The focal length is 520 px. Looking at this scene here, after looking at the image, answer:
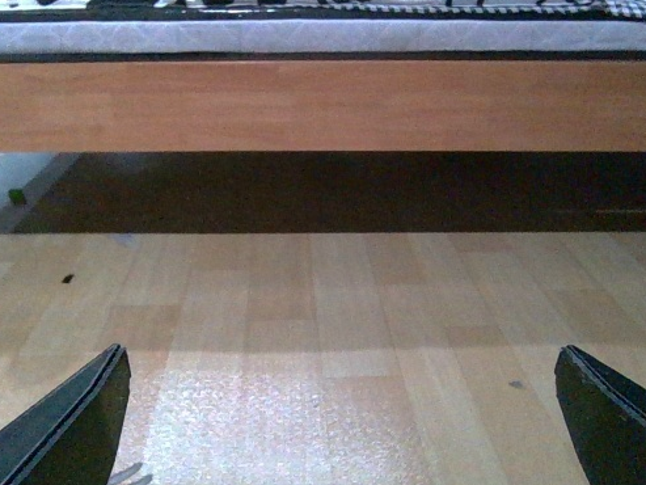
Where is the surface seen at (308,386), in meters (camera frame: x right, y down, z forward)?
(-0.024, 0.233, 0.842)

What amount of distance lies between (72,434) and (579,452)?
0.088 meters

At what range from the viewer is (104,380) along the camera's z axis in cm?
8.8

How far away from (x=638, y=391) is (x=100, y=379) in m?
0.091

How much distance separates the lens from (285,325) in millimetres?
962

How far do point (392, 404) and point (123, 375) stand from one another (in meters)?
0.766

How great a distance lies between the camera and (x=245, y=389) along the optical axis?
0.829 metres

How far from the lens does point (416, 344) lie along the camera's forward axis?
0.929 meters

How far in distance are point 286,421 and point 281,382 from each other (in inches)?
3.18

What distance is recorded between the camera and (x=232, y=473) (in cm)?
69.2

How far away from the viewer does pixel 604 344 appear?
0.936 m

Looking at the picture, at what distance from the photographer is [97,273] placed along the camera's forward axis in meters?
1.070

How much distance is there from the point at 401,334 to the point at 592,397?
87.1 centimetres

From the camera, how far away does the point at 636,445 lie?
0.274 feet

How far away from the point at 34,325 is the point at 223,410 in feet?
1.372

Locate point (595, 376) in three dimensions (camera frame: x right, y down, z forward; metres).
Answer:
(0.048, 0.024, 0.093)

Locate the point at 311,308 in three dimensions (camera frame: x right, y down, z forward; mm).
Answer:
(-23, 127, 1002)

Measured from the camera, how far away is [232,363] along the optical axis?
2.873ft
